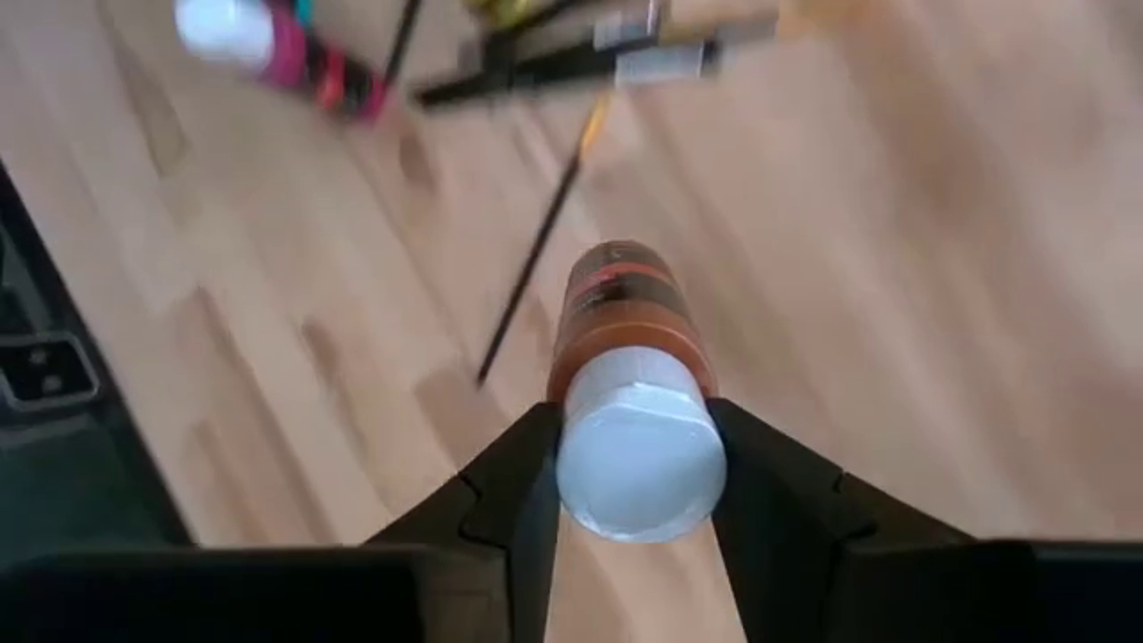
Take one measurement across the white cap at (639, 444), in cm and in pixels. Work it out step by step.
Real size ≈ 2.3 cm
Endpoints: (561, 444), (720, 444)
Apparent size = 720 - 561 = 159 px
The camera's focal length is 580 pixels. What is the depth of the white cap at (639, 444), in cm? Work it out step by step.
Depth = focal length · real size / apparent size = 580 · 2.3 / 159 = 8.4 cm
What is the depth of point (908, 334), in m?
0.26
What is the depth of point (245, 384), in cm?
34.4
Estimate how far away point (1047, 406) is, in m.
0.25
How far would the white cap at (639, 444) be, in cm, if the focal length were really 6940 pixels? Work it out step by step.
Depth = focal length · real size / apparent size = 6940 · 2.3 / 159 = 100.4 cm
